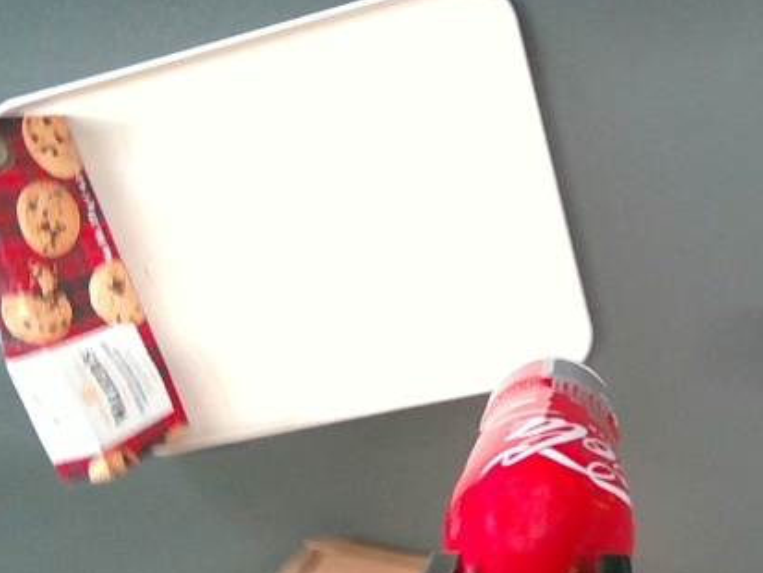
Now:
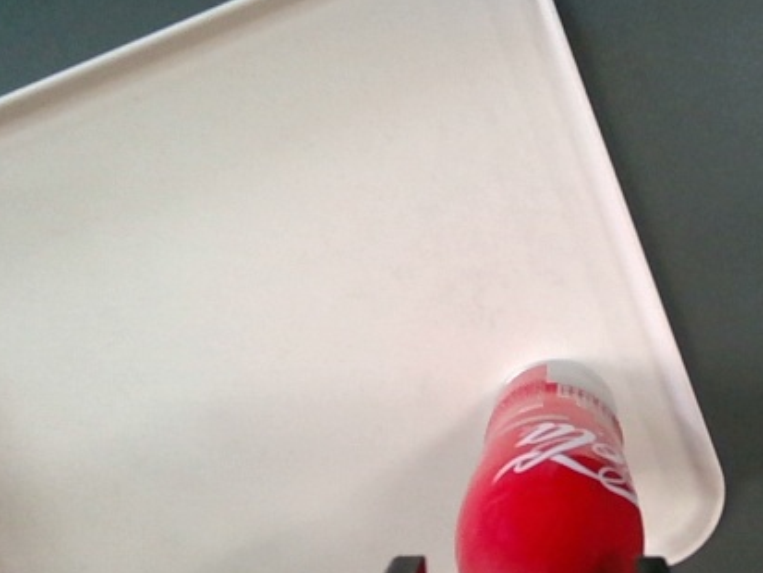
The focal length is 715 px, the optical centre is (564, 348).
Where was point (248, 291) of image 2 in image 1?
[322, 180]
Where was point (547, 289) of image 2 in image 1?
[496, 204]
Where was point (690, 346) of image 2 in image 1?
[578, 251]
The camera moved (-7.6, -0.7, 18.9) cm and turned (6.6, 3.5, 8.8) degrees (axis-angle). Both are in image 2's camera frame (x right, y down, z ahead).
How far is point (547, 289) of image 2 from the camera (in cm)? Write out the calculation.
Match in image 1: (496, 204)
Lens distortion: small
Corrected for the turn = (496, 204) rotated by (-6.6, -3.5, -8.8) degrees = (438, 302)
Shift in x = 438 - 547 = -109 px
Pixels from centre = 438 - 564 = -126 px
Depth = (focal length * move right - pixels from centre * move ahead) / shift = (715 * (-7.6) - (-126) * 18.9) / (-109) = (-5434 - (-2381.4)) / (-109) = -3052.6 / (-109) = 28.0 cm
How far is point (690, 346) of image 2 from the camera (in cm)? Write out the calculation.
Match in image 1: (578, 251)
Lens distortion: small
Corrected for the turn = (578, 251) rotated by (-6.6, -3.5, -8.8) degrees = (526, 336)
Shift in x = 526 - 690 = -164 px
Pixels from centre = 526 - 564 = -38 px
Depth = (focal length * move right - pixels from centre * move ahead) / shift = (715 * (-7.6) - (-38) * 18.9) / (-164) = (-5434 - (-718.2)) / (-164) = -4715.8 / (-164) = 28.8 cm
